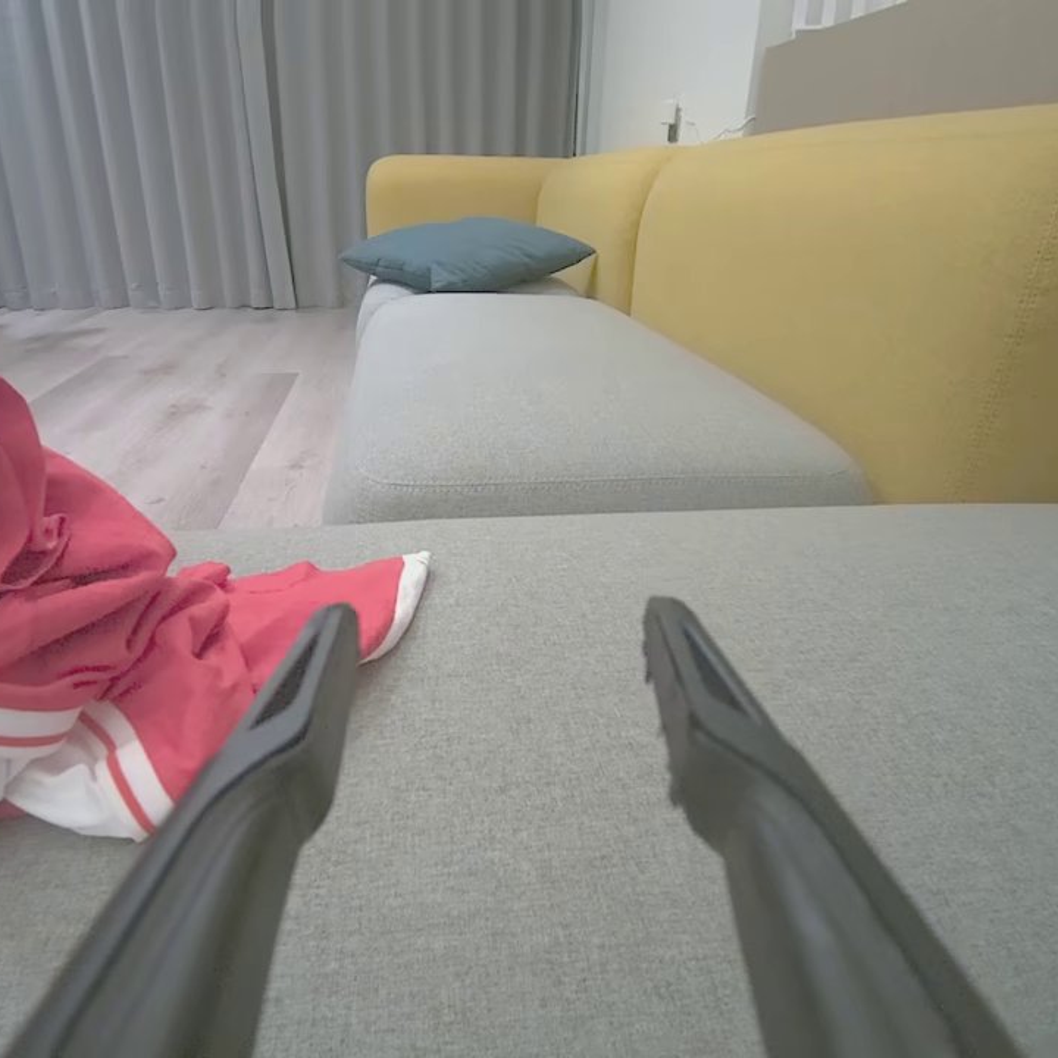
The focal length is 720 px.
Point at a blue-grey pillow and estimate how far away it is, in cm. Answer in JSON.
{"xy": [473, 254], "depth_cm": 165.9}
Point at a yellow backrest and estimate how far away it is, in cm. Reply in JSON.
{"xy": [983, 281], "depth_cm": 63.6}
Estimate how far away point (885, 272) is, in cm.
76.5
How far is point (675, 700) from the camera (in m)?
0.087
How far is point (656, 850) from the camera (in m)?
0.248
